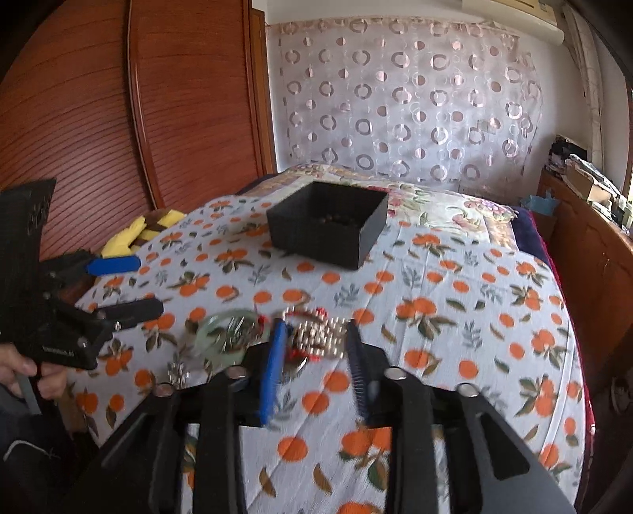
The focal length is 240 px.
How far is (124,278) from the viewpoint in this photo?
11.88 inches

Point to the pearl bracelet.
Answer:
(321, 336)

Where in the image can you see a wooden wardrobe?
(119,119)

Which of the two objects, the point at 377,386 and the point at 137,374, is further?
the point at 137,374

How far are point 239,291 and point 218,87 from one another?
113.6 centimetres

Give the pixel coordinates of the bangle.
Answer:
(222, 328)

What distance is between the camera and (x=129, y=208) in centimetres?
71.4

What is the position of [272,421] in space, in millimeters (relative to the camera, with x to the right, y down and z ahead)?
(-32, 116, 154)

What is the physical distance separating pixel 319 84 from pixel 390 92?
2.040ft

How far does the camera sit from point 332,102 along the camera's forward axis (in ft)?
5.732

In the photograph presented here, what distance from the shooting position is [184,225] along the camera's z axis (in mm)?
425

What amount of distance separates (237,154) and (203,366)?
1.218m

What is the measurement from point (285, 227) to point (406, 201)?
936 mm

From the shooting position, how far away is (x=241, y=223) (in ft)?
1.323

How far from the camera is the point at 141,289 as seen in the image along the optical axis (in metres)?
0.280

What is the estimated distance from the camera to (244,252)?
333 millimetres

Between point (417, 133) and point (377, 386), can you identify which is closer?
point (377, 386)

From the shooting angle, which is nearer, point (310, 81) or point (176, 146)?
point (176, 146)

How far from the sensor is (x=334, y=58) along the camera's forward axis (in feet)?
4.852

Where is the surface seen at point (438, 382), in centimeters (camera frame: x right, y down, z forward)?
(10.2, 9.6, 16.7)
